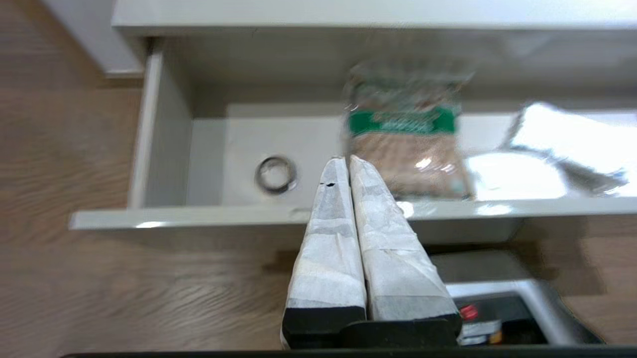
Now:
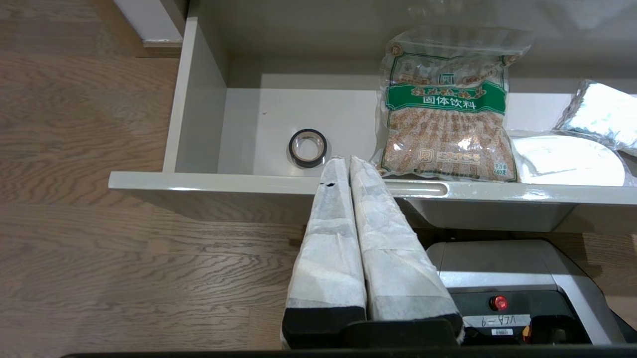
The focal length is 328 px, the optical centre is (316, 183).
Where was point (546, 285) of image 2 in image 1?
[508, 292]
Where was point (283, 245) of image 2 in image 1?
[257, 270]
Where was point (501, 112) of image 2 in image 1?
[452, 134]
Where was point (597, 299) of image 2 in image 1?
[554, 301]
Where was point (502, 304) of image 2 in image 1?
[473, 313]
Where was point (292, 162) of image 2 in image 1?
[261, 190]
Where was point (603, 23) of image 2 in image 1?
[532, 54]
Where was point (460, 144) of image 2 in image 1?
[418, 165]
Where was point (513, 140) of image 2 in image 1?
[465, 159]
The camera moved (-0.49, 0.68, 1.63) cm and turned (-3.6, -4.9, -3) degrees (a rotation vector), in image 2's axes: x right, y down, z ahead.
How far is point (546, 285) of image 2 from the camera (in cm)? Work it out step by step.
Match in image 1: (508, 292)
Lens distortion: small
Without the rotation = (508, 292) rotated by (3.6, 4.9, 3) degrees = (537, 286)
Parallax in x = 537 - 546 = -9 px, too small to triangulate
Depth by eye ≈ 62.3 cm
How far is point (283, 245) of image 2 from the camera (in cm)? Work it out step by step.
Match in image 1: (257, 270)
Lens distortion: small
Without the rotation = (257, 270) rotated by (3.6, 4.9, 3) degrees = (282, 245)
Parallax in x = 282 - 283 = -1 px, too small to triangulate
Depth by eye ≈ 89.7 cm
